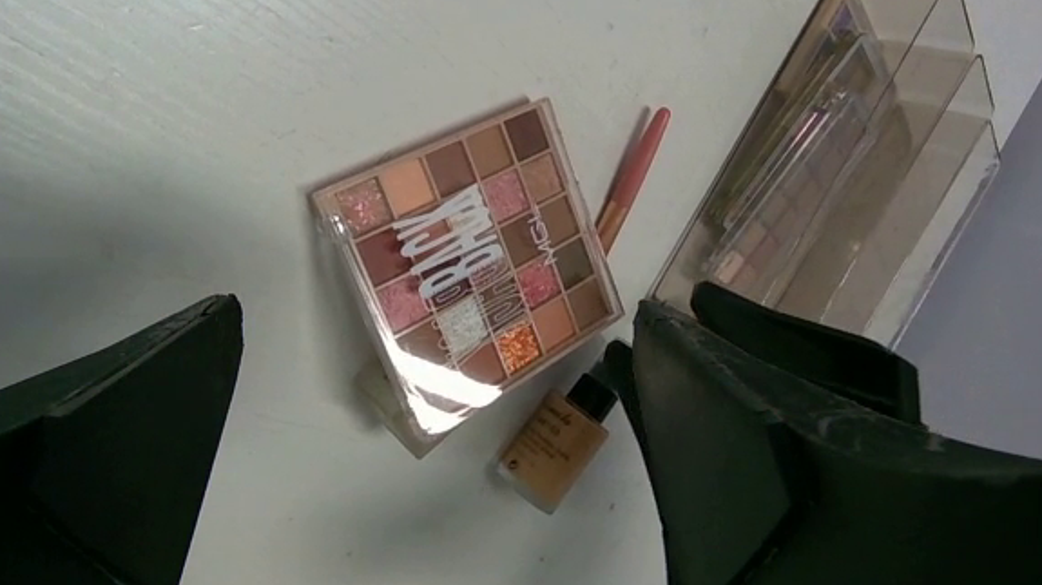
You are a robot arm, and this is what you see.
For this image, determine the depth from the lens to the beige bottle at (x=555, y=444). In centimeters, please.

35.9

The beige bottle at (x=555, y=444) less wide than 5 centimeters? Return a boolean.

True

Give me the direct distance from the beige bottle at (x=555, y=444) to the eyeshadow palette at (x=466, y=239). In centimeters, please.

14.1

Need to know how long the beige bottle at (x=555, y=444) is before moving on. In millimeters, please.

69

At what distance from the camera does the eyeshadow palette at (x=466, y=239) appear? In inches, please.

10.8

